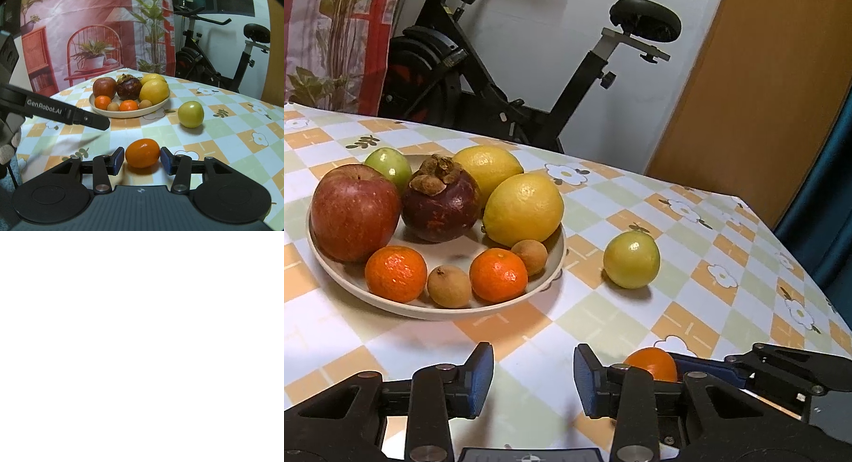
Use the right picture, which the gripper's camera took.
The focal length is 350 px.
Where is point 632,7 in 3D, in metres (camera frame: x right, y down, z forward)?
(0.169, -0.546, 0.723)

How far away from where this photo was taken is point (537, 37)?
1154 millimetres

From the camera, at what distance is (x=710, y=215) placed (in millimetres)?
509

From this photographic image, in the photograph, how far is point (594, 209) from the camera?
0.38 meters

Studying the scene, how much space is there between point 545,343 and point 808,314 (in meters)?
0.38

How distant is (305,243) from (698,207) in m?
0.50

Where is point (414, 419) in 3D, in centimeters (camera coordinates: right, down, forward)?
(-3.4, 4.2, 6.5)

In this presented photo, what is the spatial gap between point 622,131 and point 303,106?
1.05m

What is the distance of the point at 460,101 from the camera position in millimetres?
1069

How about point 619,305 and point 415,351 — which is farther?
point 619,305

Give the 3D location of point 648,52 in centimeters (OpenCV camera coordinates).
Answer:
(22.7, -49.3, 86.3)

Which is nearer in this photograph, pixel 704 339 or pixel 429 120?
pixel 704 339

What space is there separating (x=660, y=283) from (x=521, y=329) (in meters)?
0.15

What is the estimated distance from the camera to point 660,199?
0.48 meters

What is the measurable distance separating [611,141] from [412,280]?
1.18 m

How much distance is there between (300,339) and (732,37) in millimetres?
735

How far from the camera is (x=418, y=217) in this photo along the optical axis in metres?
0.21

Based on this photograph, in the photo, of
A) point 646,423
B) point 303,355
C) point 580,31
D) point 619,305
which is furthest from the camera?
point 580,31

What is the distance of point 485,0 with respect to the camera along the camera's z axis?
3.671 ft

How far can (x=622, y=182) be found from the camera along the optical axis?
480 mm

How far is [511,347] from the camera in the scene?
198 mm

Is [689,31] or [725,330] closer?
[725,330]

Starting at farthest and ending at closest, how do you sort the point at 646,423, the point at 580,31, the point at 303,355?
the point at 580,31, the point at 303,355, the point at 646,423
